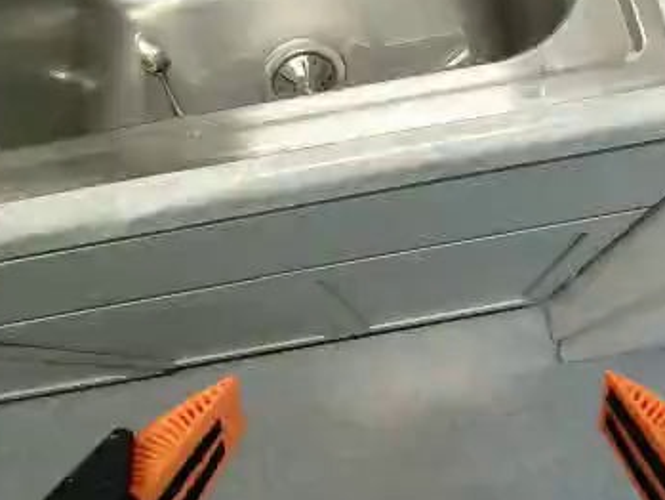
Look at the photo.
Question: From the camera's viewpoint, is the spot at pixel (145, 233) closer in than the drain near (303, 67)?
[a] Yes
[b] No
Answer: [a] Yes

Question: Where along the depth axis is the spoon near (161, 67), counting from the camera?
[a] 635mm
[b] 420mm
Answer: [a] 635mm

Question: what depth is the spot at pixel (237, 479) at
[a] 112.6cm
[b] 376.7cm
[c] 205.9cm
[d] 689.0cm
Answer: [a] 112.6cm

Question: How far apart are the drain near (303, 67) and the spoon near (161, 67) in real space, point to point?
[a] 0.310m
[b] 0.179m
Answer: [b] 0.179m

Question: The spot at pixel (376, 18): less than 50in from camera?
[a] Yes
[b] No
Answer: [a] Yes

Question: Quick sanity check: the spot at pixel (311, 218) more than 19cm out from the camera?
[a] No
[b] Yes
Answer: [b] Yes

